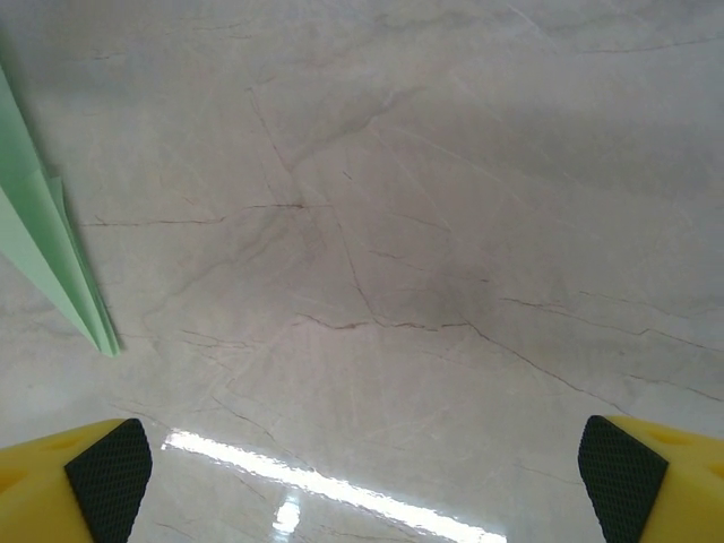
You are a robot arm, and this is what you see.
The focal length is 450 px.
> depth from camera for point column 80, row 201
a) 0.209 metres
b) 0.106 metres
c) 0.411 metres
a)
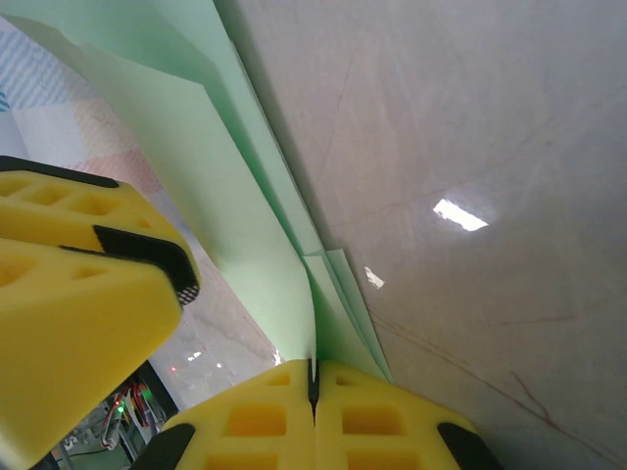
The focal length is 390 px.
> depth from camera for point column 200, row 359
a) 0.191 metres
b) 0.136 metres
a)
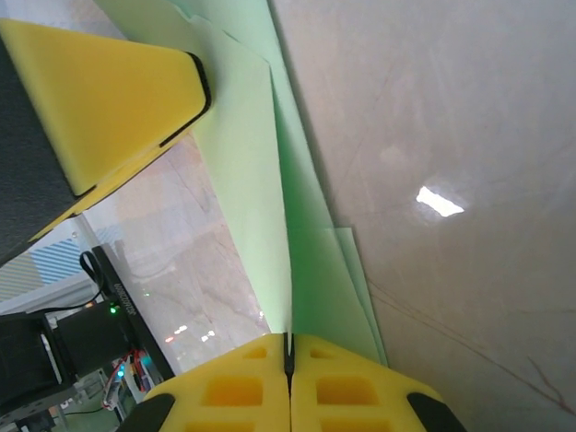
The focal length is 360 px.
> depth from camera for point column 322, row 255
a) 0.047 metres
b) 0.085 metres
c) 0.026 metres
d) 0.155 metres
b)
